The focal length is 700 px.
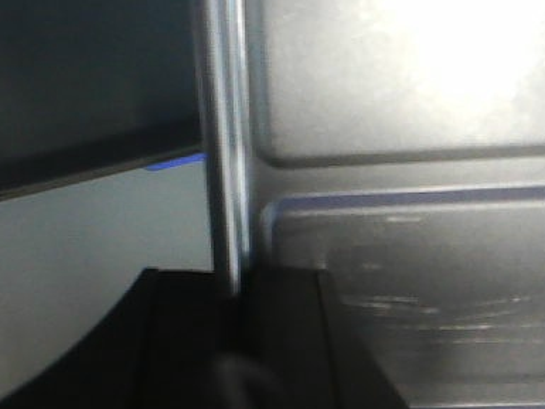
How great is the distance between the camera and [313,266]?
117mm

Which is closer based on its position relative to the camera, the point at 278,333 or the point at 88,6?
the point at 278,333

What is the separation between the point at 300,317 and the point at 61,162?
0.582ft

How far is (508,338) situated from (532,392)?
0.012 metres

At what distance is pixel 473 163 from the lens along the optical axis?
11.2 cm

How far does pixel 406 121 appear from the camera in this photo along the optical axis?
10.8 cm

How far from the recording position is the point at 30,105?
0.806 ft

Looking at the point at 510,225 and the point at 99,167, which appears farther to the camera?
the point at 99,167

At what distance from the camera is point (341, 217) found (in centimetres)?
11.4

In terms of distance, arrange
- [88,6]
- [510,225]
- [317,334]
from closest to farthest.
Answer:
1. [317,334]
2. [510,225]
3. [88,6]

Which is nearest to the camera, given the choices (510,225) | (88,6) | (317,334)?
(317,334)

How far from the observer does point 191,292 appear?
102mm

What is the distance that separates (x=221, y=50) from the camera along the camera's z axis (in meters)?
0.098

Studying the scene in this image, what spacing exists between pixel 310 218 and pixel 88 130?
158 millimetres

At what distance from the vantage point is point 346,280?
4.69 inches

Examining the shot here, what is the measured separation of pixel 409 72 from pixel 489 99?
13mm

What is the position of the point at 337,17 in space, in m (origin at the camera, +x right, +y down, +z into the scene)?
(0.009, -0.027, 0.101)

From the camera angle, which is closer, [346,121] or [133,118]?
[346,121]

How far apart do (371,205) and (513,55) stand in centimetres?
3.0

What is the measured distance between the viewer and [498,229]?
4.63 inches

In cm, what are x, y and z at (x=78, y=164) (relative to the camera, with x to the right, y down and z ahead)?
(-7.0, -1.4, 24.9)

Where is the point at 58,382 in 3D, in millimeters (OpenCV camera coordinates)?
(-23, 19, 76)
